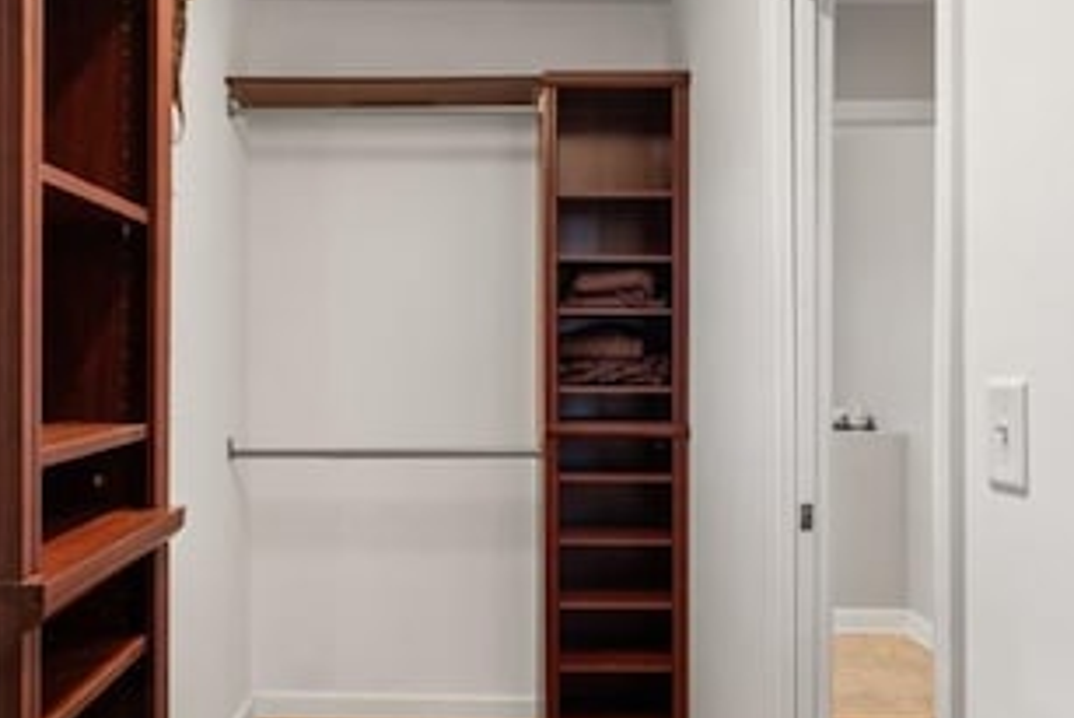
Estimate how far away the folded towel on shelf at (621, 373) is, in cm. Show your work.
Edge pixels: (558, 374), (670, 370)
True size ≈ 36.9 cm
Size in pixels = √((670 − 558)² + (374 − 370)²) = 112 px
Focal length ≈ 1070 px
Distance = focal length × true size ÷ size in pixels = 1070 × 36.9 ÷ 112 = 352.5 cm
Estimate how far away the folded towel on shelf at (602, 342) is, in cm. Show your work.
Edge pixels: (559, 342), (645, 342)
True size ≈ 28.6 cm
Size in pixels = 645 − 559 = 86 px
Distance = focal length × true size ÷ size in pixels = 1070 × 28.6 ÷ 86 = 355.8 cm
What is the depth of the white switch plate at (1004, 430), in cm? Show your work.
Edge pixels: (1007, 378), (1007, 494)
True size ≈ 14.3 cm
Size in pixels = 494 − 378 = 116 px
Distance = focal length × true size ÷ size in pixels = 1070 × 14.3 ÷ 116 = 131.9 cm
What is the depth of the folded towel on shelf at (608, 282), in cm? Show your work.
Edge pixels: (570, 282), (656, 282)
True size ≈ 28.3 cm
Size in pixels = 656 − 570 = 86 px
Distance = focal length × true size ÷ size in pixels = 1070 × 28.3 ÷ 86 = 352.1 cm
